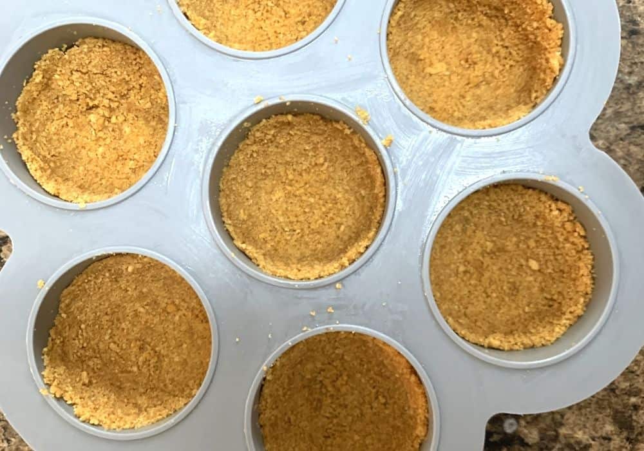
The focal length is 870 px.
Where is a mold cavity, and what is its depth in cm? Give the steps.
Pixel: (301, 191)
Edges: (209, 195), (389, 189)
Apparent span = sqrt((389 - 209)^2 + (195 - 189)^2) = 180 px
True span ≈ 6.0 cm
Depth = focal length * true span / apparent span = 870 * 6.0 / 180 = 29.0 cm
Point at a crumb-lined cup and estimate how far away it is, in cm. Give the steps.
Pixel: (600, 273)
Edges: (525, 368), (563, 182)
Apparent span = sqrt((563 - 525)^2 + (368 - 182)^2) = 190 px
True span ≈ 6.0 cm
Depth = focal length * true span / apparent span = 870 * 6.0 / 190 = 27.5 cm
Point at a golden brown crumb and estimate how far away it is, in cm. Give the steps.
Pixel: (127, 343)
Edges: (94, 423), (160, 262)
Apparent span = sqrt((160 - 94)^2 + (423 - 262)^2) = 174 px
True span ≈ 5.7 cm
Depth = focal length * true span / apparent span = 870 * 5.7 / 174 = 28.5 cm
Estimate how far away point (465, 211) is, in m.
0.286
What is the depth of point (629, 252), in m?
0.273
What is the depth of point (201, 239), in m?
0.277
